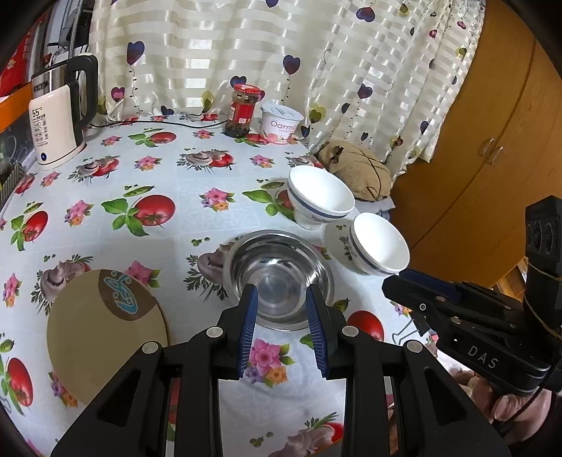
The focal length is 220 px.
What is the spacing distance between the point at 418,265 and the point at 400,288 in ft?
3.207

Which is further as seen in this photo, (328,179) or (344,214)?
(328,179)

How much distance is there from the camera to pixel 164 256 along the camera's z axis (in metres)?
0.243

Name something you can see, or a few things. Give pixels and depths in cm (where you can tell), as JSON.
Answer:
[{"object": "red-lidded jar", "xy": [242, 111], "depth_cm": 44.1}, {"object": "kettle", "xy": [60, 116]}, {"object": "steel bowl", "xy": [279, 278], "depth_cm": 27.5}, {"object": "white blue-banded bowl", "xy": [321, 199]}, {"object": "yogurt tub", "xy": [281, 123], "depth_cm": 48.3}]

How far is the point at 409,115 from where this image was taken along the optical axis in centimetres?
68.7

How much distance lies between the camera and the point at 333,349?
6.9cm

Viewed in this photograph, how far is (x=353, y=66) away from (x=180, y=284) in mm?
731

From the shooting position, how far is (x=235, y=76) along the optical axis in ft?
1.456

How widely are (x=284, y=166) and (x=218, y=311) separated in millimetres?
345

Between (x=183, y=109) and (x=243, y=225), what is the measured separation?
0.450 meters

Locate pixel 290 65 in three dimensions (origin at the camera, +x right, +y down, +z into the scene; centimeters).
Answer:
(3.2, -50.1, 49.0)

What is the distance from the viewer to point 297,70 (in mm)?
490

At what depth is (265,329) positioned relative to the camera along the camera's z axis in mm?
226

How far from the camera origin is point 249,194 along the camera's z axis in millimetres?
365

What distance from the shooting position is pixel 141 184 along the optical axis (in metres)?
0.303

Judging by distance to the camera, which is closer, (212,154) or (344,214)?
(344,214)

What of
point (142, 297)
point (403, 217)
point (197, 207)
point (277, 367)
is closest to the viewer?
point (142, 297)

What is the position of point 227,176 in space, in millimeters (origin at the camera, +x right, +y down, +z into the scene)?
(-95, -110, 380)
